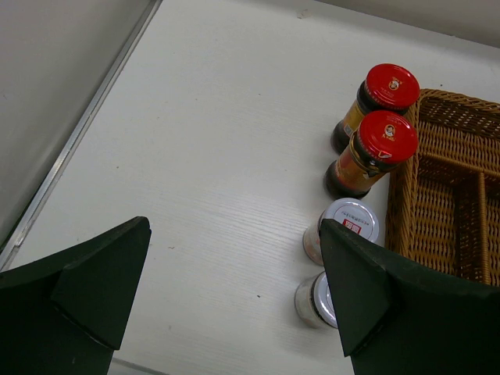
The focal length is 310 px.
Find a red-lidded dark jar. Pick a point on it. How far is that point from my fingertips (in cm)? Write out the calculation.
Where the fingertips would meet: pixel (233, 225), depth ≈ 14.9 cm
Red-lidded dark jar: pixel (384, 142), depth ≈ 32.7 cm
Ahead = object depth - fingertip depth = 32.7 - 14.9 = 17.8 cm
Right of the fingertips ≈ 15.6 cm
Down from the fingertips ≈ -6.8 cm
Total distance = √(ahead² + right² + down²) = √(17.8² + 15.6² + (-6.8)²) = 24.6 cm
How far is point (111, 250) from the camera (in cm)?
11.0
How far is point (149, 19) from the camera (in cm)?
56.0
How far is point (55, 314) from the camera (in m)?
0.078
